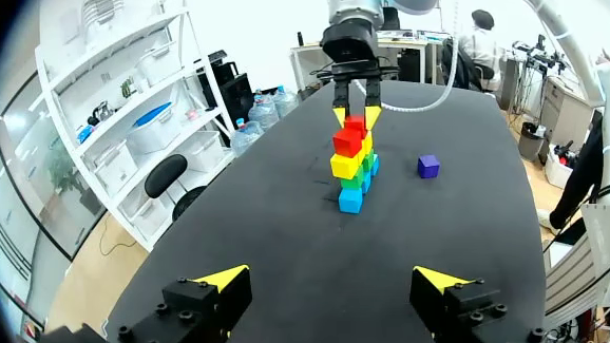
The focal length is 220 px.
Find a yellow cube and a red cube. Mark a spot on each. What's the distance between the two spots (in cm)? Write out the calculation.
Yellow cube: at (344, 167), depth ~ 31.5 cm
Red cube: at (346, 140), depth ~ 30.1 cm
Difference in the image plane ~ 3.5 cm
Depth difference = 31.5 - 30.1 = 1.4 cm
Total distance = sqrt(difference in the image plane**2 + depth difference**2) = sqrt(3.5**2 + 1.4**2) = 3.8 cm
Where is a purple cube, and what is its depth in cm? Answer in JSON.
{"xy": [429, 165], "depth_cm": 36.8}
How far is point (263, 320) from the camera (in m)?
0.24
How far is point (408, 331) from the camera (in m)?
0.21
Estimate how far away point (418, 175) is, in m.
0.40
